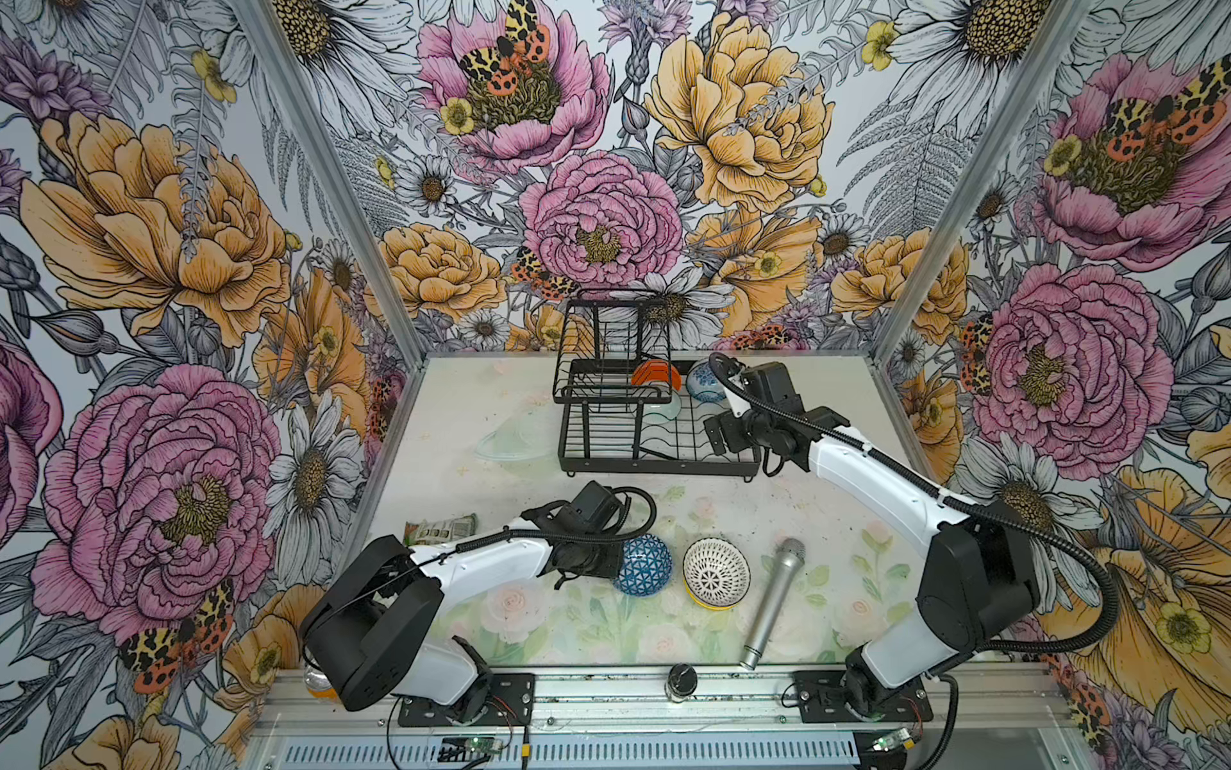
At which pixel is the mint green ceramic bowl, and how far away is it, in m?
(657, 414), 1.087 m
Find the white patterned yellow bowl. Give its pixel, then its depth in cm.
(717, 572), 85.1 cm
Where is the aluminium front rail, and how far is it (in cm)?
(657, 718), 74.6 cm
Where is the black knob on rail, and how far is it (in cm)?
(682, 680), 68.5 cm
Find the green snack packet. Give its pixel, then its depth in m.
(425, 532), 0.898 m
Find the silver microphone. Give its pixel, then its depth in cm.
(791, 552), 86.5 cm
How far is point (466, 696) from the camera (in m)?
0.65
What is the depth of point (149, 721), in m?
0.58
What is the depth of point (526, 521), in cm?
62.4
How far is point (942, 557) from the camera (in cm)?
45.4
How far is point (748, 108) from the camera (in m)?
0.85
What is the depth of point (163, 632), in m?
0.59
